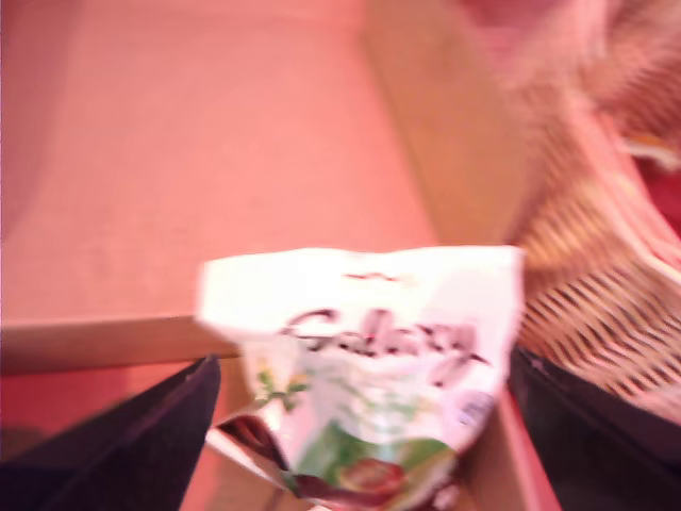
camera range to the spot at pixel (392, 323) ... 16.7 centimeters.
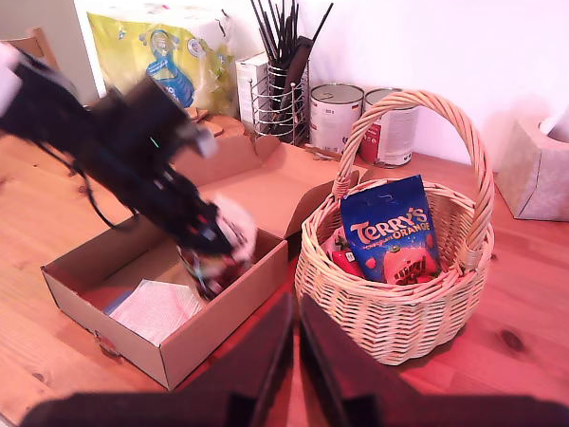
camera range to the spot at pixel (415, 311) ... 39.5 centimeters.
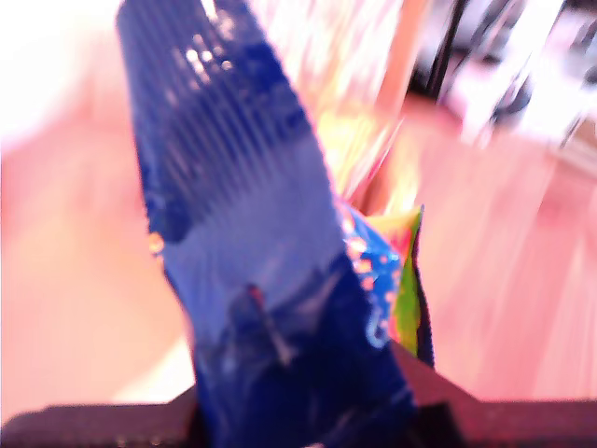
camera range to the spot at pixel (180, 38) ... 6.3 centimeters.
